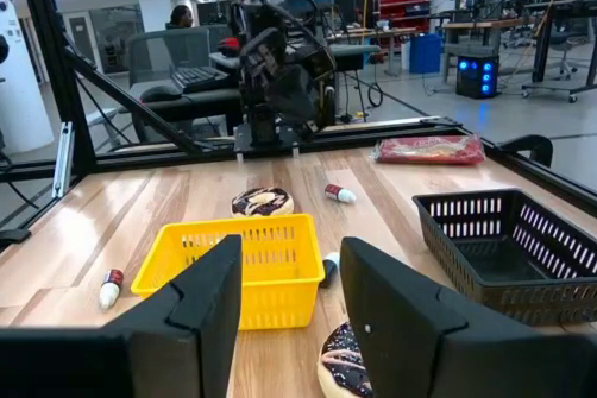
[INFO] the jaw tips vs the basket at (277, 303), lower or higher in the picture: higher
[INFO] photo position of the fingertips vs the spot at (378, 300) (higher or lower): higher
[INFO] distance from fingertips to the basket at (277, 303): 20.2 centimeters
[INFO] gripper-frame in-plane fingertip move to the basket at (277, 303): 0.6 centimeters right / 13.4 centimeters down
